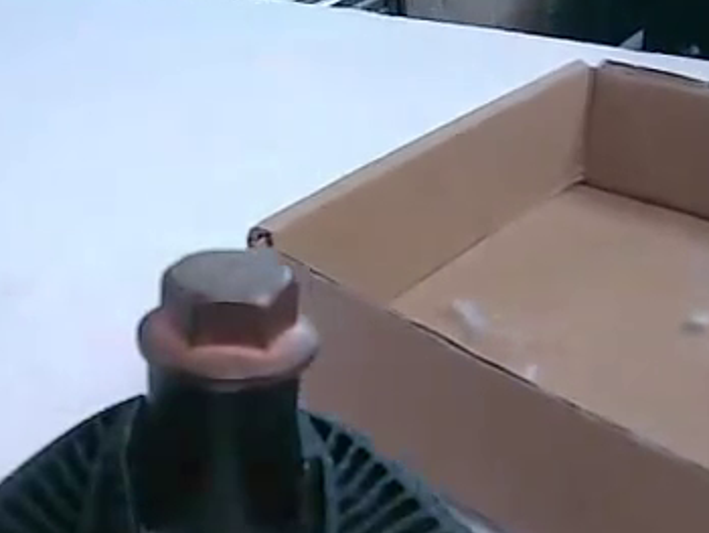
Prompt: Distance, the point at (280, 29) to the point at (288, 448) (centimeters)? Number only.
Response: 42.1

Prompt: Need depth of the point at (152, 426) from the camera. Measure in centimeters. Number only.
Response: 10.3

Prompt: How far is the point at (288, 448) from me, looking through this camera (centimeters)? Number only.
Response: 10.7

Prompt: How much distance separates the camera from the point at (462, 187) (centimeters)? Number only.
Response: 25.8

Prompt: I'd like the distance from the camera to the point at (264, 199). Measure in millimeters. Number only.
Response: 323

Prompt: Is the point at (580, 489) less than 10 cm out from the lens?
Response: No

